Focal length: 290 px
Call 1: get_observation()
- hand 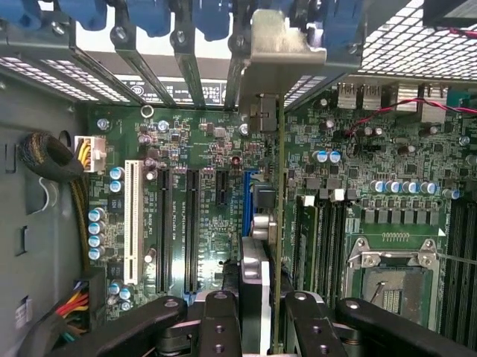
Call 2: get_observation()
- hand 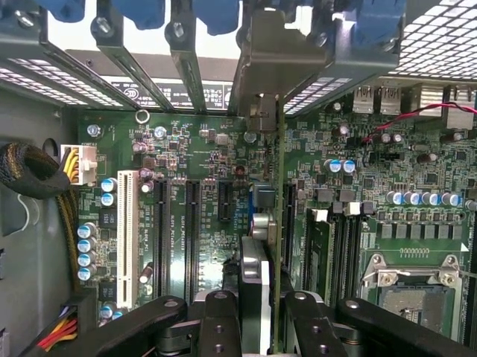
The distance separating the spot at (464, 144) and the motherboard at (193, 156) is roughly 19.0 centimeters.
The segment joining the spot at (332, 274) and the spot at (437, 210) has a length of 8.7 centimeters.
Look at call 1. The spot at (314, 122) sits 21.6 centimeters from the camera.
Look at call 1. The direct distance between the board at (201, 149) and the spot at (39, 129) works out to 9.9 centimeters.
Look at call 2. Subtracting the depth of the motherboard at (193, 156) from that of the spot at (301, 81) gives -8.5 centimeters.
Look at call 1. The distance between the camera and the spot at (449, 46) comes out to 13.3 centimeters.
